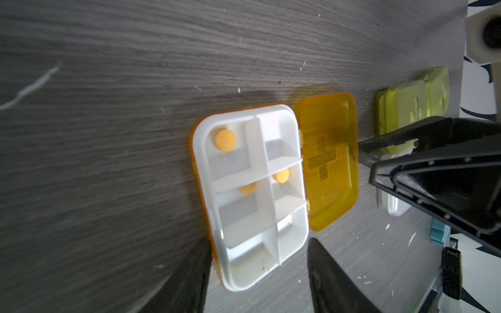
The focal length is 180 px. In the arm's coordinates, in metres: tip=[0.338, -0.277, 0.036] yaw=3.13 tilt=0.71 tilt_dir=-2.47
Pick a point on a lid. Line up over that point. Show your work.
Lid: at (326, 114)
Going straight down, the gripper lands at: (248, 243)
Gap right in the picture ~ 0.068 m
Gap up in the picture ~ 0.075 m
Picture right, in the arm's axes = (cos(yaw), sin(yaw)) = (cos(3.13), sin(3.13)) = (-1.000, 0.012)
Picture up, in the arm's axes = (-sin(yaw), cos(yaw)) = (-0.012, -1.000)
Move = gap right * picture right + gap up * picture up = 0.068 * (-1.000, 0.012) + 0.075 * (-0.012, -1.000) = (-0.069, -0.074) m
Goal = tip + move = (0.338, -0.277) + (-0.069, -0.074) = (0.269, -0.351) m
Distance to move = sqrt((-0.069)**2 + (-0.074)**2) = 0.101 m
Lined up to begin with (within 0.02 m)? 0.101 >= 0.02, so no
